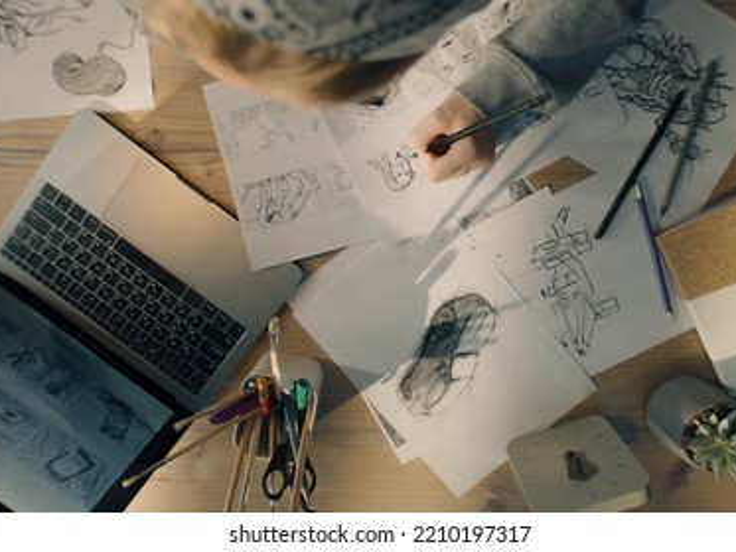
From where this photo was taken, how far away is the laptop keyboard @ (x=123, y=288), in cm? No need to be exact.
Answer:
It's roughly 103 cm from the lens.
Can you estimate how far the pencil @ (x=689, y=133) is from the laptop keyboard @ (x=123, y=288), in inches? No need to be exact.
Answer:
They're about 25 in apart.
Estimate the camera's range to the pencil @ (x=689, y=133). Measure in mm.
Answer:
That's 1024 mm.
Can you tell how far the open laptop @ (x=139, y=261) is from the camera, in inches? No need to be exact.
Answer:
41 in, roughly.
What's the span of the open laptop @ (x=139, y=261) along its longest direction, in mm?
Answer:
Looks like 304 mm.
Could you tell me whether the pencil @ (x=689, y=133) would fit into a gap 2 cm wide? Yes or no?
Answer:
yes
